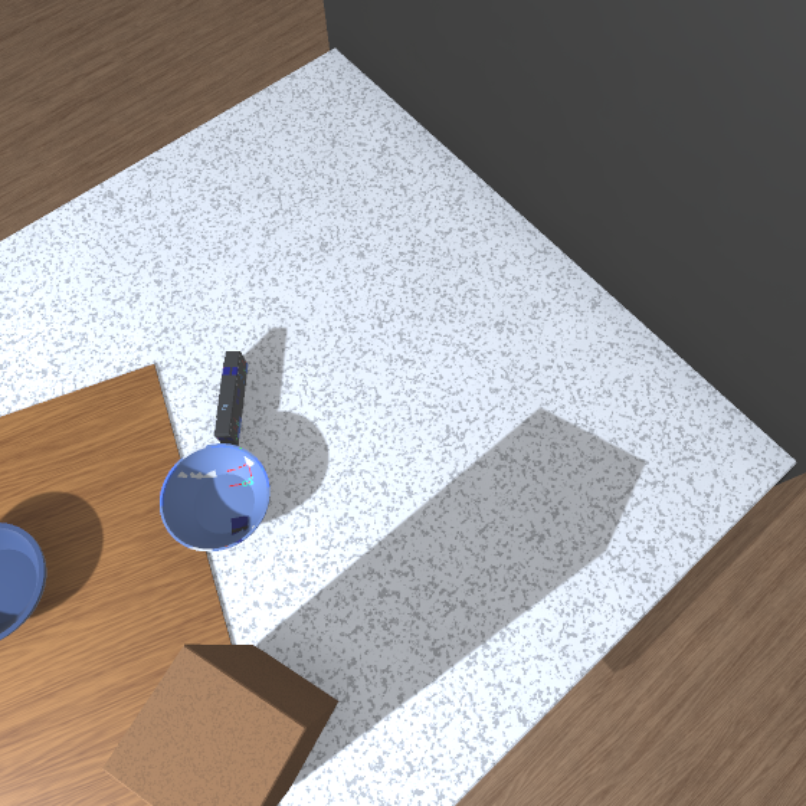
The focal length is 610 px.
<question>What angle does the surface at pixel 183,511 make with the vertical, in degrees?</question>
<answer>Approximately 40°</answer>
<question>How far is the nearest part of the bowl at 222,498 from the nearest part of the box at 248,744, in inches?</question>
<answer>Approximately 2.7 in</answer>
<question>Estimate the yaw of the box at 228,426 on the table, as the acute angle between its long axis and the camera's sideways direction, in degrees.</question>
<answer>Approximately 89°</answer>
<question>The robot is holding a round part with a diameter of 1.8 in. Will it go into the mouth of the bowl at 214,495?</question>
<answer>Yes</answer>
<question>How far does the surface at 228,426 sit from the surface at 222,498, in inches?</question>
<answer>Approximately 2.3 in</answer>
